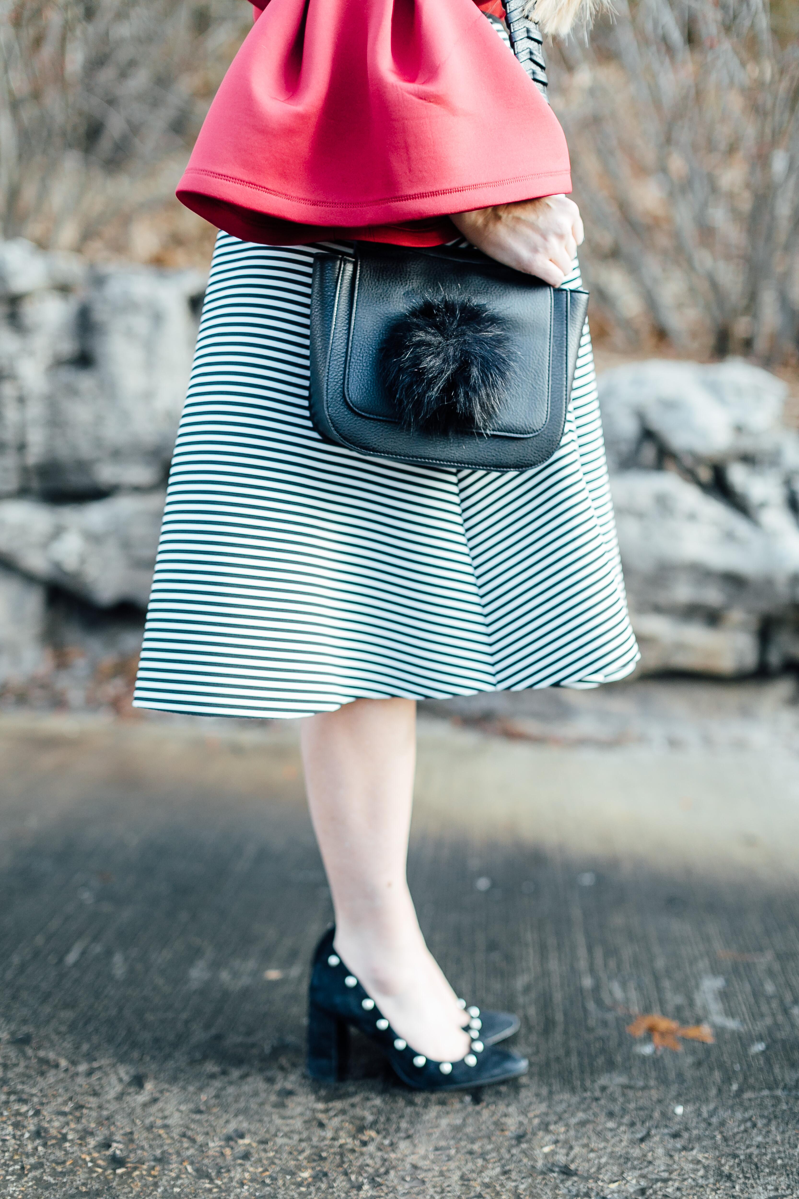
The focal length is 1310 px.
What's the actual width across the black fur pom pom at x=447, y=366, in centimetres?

I'd say 12 cm.

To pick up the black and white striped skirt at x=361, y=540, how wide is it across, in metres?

0.49 m

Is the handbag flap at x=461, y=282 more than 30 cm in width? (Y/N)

N

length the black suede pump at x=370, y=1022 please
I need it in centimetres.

Best guess, 23 cm.

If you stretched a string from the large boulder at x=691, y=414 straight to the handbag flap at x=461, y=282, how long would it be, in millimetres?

That's roughly 1285 mm.

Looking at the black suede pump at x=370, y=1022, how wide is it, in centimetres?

I'd say 8 cm.

